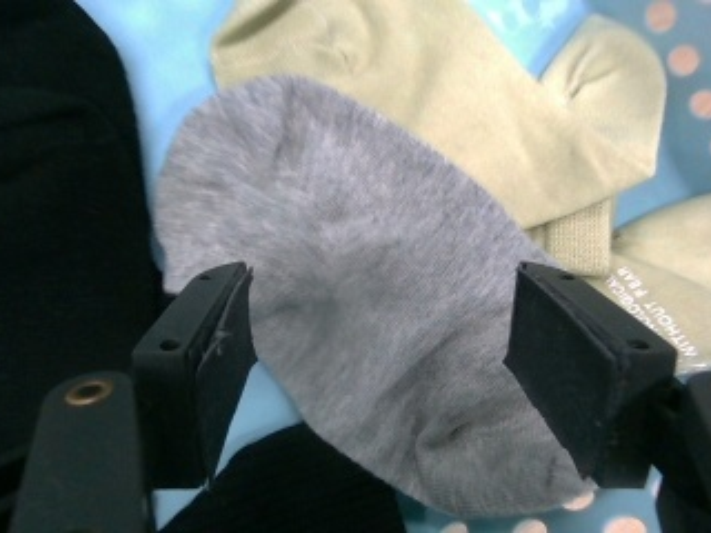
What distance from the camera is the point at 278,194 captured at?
126mm

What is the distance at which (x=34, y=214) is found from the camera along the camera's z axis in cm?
11.2

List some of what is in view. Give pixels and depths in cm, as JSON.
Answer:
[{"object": "grey sock", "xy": [365, 289], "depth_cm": 12.7}]

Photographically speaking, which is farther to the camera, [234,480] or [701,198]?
[701,198]

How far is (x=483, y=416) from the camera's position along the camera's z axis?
0.132m

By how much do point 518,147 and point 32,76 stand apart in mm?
130

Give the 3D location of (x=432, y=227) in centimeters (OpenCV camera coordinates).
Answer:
(2.1, -1.1, 13.2)

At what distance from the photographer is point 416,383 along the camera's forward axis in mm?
135

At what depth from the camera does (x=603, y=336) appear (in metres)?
0.074

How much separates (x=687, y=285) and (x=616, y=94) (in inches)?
2.38

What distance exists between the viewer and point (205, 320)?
75 mm

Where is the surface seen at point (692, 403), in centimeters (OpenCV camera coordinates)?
(4.3, 1.8, 6.4)

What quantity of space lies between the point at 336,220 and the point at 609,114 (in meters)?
0.089

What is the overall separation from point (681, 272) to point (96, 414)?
15.1 centimetres

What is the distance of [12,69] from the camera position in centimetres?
11.3

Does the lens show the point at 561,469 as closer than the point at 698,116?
Yes

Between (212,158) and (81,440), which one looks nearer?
(81,440)

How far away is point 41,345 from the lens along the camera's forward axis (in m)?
0.118
